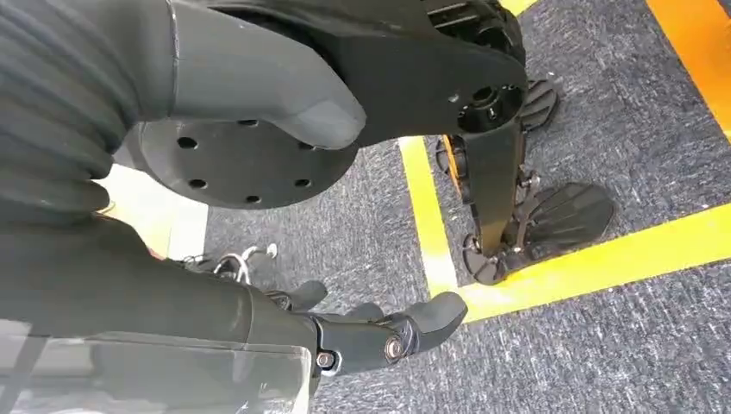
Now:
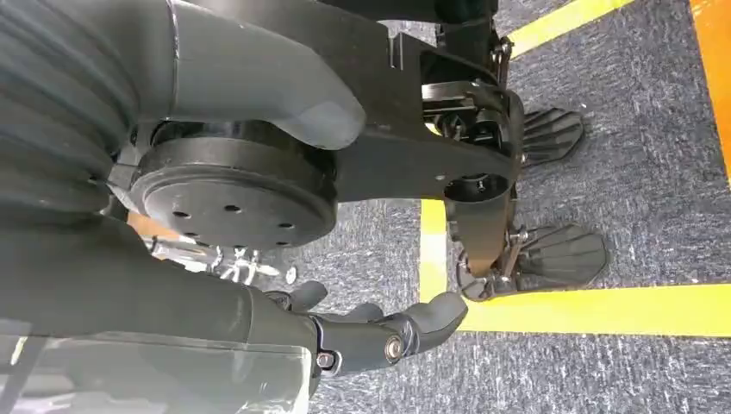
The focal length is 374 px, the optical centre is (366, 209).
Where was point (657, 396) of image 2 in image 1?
[703, 330]
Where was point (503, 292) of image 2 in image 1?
[517, 267]
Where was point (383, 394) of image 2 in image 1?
[412, 410]
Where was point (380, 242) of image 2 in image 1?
[377, 253]
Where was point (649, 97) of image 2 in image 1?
[611, 51]
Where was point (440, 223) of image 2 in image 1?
[437, 221]
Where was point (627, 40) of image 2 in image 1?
[577, 8]
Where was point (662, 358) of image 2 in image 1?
[696, 290]
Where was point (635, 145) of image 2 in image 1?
[610, 96]
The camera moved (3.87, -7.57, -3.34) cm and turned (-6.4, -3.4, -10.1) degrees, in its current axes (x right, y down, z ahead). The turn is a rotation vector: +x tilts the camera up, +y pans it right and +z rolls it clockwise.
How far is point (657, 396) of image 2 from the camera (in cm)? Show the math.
In image 1: (703, 330)
Lens distortion: small
Corrected for the turn = (703, 330) rotated by (6.4, 3.4, 10.1) degrees = (707, 350)
Shift in x = 707 - 657 = 50 px
Pixels from centre = 707 - 366 = 341 px
Depth = (focal length · move right - pixels from centre · move ahead) / shift = (374 · 3.87 - 341 · (-3.34)) / 50 = (1447.38 - (-1138.94)) / 50 = 2586.32 / 50 = 51.7 cm
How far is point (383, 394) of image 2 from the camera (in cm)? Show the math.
In image 1: (412, 410)
Lens distortion: small
Corrected for the turn = (412, 410) rotated by (6.4, 3.4, 10.1) degrees = (401, 367)
Shift in y = 367 - 394 = -27 px
Pixels from centre = 367 - 209 = 158 px
Depth = (focal length · move down - pixels from centre · move ahead) / shift = (374 · (-7.57) - 158 · (-3.34)) / (-27) = (-2831.18 - (-527.72)) / (-27) = -2303.46 / (-27) = 85.3 cm
